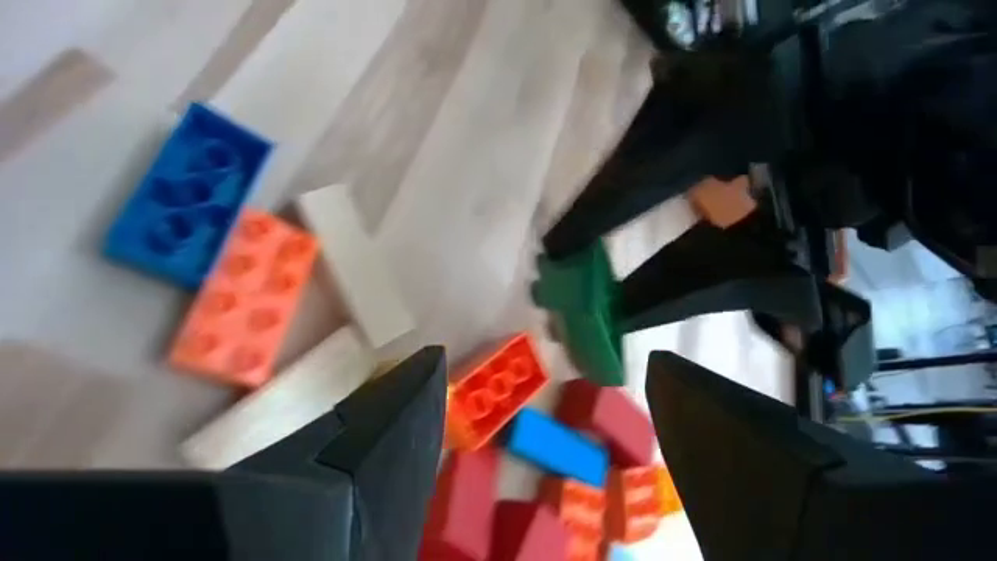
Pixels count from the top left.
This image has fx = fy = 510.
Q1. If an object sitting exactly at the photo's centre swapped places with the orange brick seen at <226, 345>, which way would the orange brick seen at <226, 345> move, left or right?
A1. right

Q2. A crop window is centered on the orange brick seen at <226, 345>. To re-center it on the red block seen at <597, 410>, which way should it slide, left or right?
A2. right

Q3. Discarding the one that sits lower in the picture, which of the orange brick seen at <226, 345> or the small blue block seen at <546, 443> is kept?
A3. the orange brick

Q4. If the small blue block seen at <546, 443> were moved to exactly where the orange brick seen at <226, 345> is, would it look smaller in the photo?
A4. no

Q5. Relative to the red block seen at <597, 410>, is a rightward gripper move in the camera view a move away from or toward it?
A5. toward

